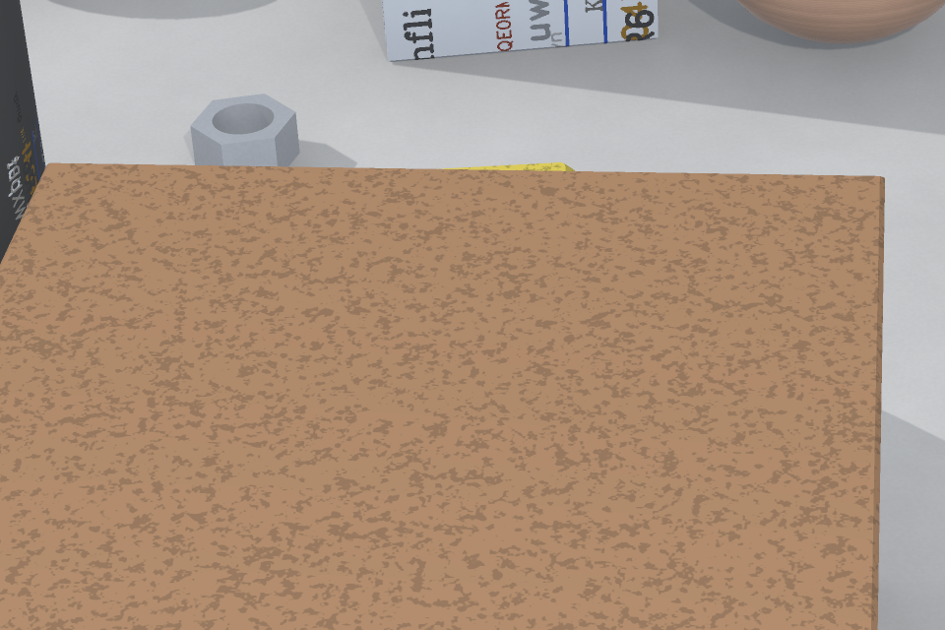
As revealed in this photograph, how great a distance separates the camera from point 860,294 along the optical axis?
16.84 inches

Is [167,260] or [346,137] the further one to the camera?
[346,137]

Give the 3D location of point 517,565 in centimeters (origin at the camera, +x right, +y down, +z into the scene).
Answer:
(0.6, 3.2, 38.0)

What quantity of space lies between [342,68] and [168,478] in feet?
0.886

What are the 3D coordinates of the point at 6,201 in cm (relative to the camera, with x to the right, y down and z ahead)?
(-8.6, -2.1, 54.7)

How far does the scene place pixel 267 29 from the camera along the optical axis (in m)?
0.676

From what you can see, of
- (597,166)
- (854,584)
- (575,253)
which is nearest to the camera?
(854,584)

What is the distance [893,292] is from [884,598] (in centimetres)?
9.3

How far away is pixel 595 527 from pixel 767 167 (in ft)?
0.782

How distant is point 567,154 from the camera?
62.2 centimetres

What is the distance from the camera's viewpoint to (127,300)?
0.437 m

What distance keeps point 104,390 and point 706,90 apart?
252 mm

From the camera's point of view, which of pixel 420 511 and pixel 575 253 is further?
pixel 575 253

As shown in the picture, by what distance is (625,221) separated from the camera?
44.8cm

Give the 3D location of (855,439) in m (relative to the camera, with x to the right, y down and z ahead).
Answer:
(0.051, 0.017, 0.399)

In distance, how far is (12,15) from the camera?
54.0 centimetres

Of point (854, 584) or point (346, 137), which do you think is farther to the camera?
point (346, 137)

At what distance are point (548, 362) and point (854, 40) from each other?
0.244 meters

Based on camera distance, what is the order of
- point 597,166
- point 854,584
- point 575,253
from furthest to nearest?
point 597,166 > point 575,253 > point 854,584

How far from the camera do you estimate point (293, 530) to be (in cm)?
38.9

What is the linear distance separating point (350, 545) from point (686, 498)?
4.4 centimetres

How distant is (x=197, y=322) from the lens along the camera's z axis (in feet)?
1.416

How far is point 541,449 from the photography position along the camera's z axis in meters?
0.401
